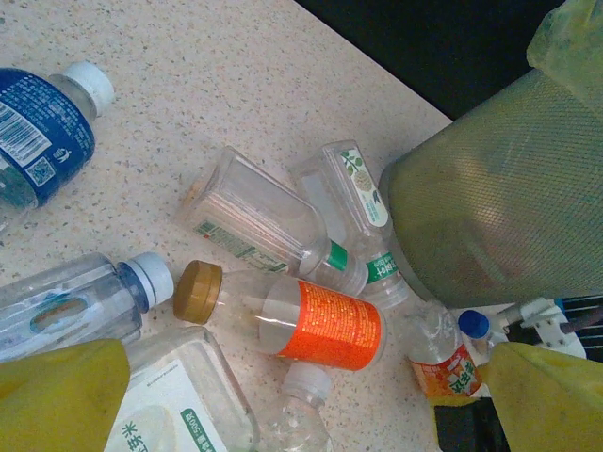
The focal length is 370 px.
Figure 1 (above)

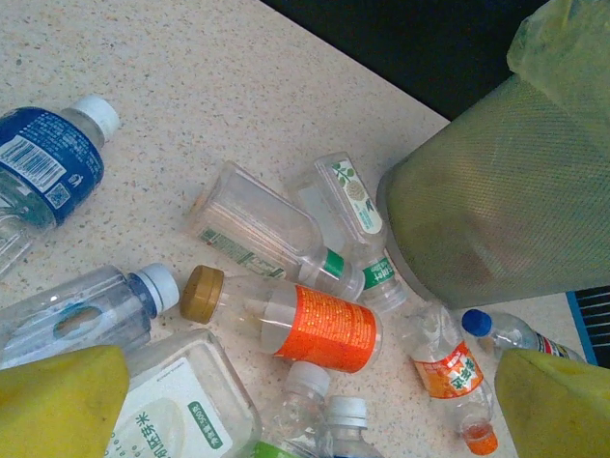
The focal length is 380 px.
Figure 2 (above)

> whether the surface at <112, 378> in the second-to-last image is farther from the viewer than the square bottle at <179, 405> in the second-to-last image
No.
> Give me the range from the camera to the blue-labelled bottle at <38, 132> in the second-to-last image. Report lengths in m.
0.180 m.
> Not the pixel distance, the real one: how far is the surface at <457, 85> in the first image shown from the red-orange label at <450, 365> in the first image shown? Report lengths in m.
0.476 m.
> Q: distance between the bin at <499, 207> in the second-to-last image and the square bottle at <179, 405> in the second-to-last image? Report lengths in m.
0.298 m.
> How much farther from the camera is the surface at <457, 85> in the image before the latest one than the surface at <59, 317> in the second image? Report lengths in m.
0.418 m.
